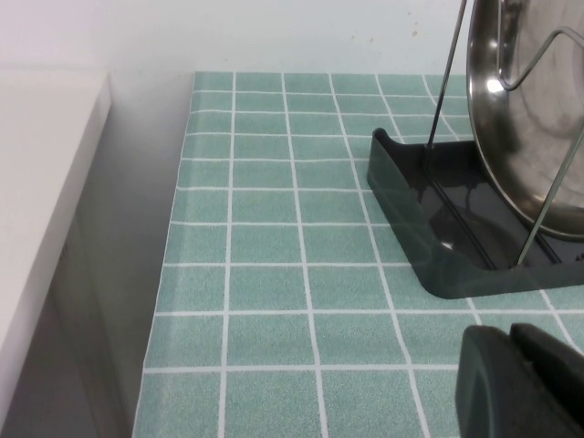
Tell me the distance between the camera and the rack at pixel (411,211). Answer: The rack at pixel (411,211) sits about 37.3 cm away.
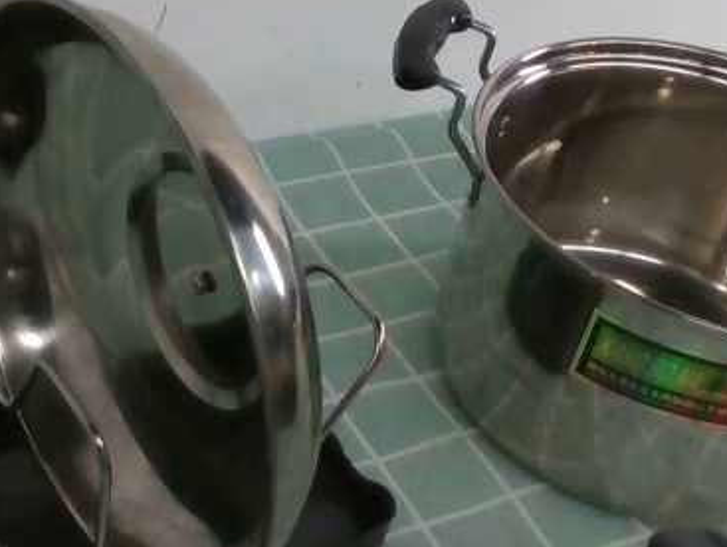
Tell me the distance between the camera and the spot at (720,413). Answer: The spot at (720,413) sits about 49.8 cm away.
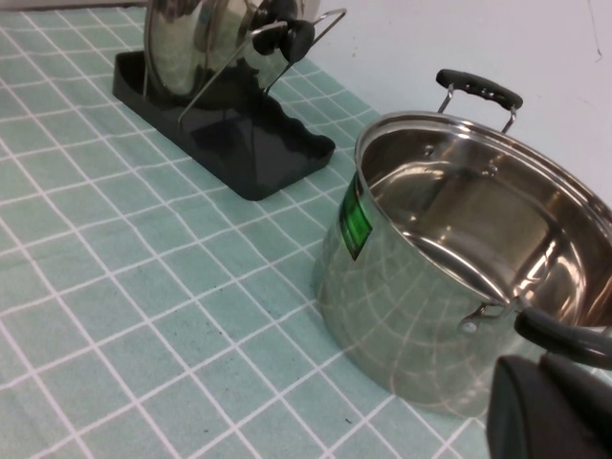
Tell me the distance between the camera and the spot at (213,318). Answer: The spot at (213,318) sits about 42.5 cm away.
